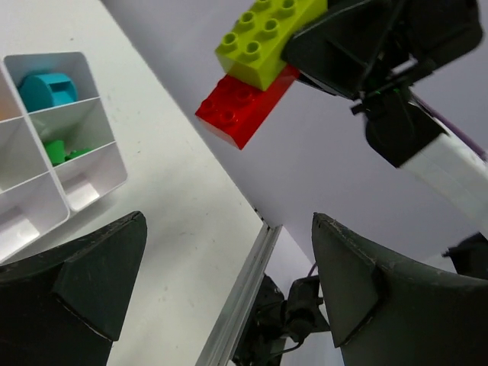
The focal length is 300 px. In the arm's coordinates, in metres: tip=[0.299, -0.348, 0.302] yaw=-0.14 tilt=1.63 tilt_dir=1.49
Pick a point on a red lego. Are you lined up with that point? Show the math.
Red lego: pixel (236, 108)
Where the gripper would land if lowered vertically: (11, 339)
Offset right in the picture ~ -0.017 m (measured in the arm's xy plane; from this camera angle, the point appears right of the landing spot)
Offset up in the picture ~ 0.060 m
Picture right, in the arm's axes = (cos(yaw), sin(yaw)) = (cos(-0.14), sin(-0.14)) = (0.990, -0.140)
Picture up, in the arm's axes = (-sin(yaw), cos(yaw)) = (0.140, 0.990)
Move = offset right * picture right + offset up * picture up = -0.017 * (0.990, -0.140) + 0.060 * (0.140, 0.990) = (-0.008, 0.062) m
Goal = tip + move = (0.299, -0.348) + (-0.008, 0.062) = (0.291, -0.286) m
Distance to move = sqrt((-0.008)**2 + 0.062**2) = 0.063 m
Lined up (within 0.02 m)? 0.063 >= 0.02, so no
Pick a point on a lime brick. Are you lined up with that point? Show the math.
Lime brick: pixel (248, 51)
Where the gripper would land if lowered vertically: (11, 339)
Offset right in the picture ~ -0.034 m (measured in the arm's xy plane; from this camera angle, the point appears right of the landing spot)
Offset up in the picture ~ 0.070 m
Picture right, in the arm's axes = (cos(yaw), sin(yaw)) = (cos(-0.14), sin(-0.14)) = (0.990, -0.140)
Picture up, in the arm's axes = (-sin(yaw), cos(yaw)) = (0.140, 0.990)
Move = offset right * picture right + offset up * picture up = -0.034 * (0.990, -0.140) + 0.070 * (0.140, 0.990) = (-0.024, 0.074) m
Goal = tip + move = (0.299, -0.348) + (-0.024, 0.074) = (0.275, -0.274) m
Distance to move = sqrt((-0.024)**2 + 0.074**2) = 0.078 m
Lined up (within 0.02 m)? 0.078 >= 0.02, so no
